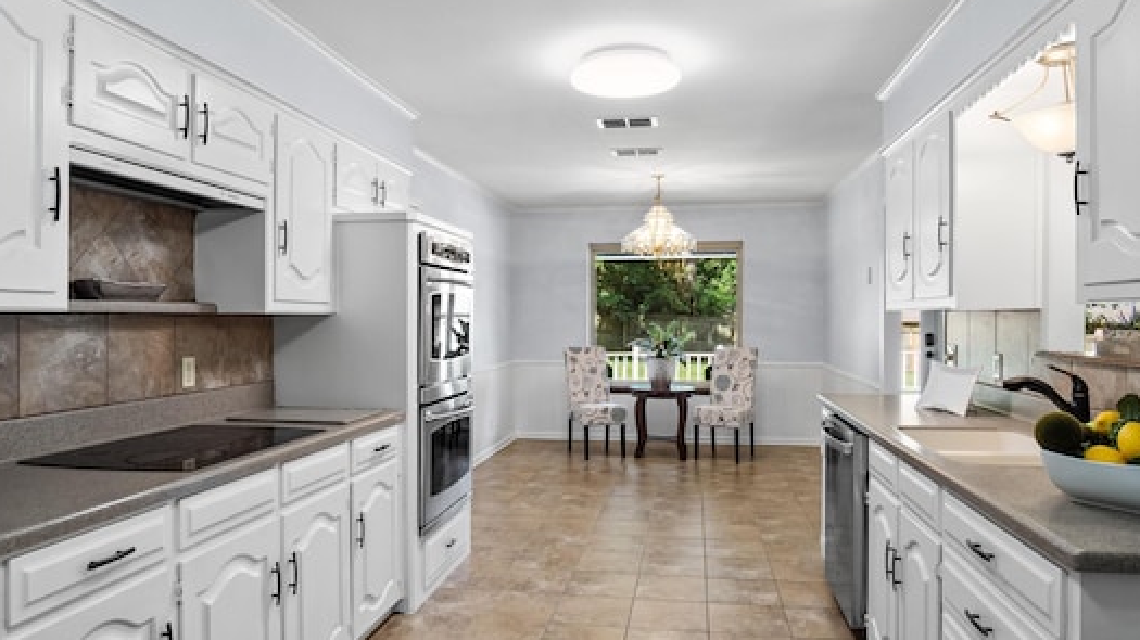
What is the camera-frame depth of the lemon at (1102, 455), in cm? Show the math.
Edge pixels: (1083, 455), (1125, 458)
Actual size parallel to the image plane ≈ 8.7 cm
Size in pixels = √((1125 − 1083)² + (458 − 455)²) = 42 px
Focal length ≈ 780 px
Depth = focal length × actual size ÷ size in pixels = 780 × 8.7 ÷ 42 = 161.6 cm
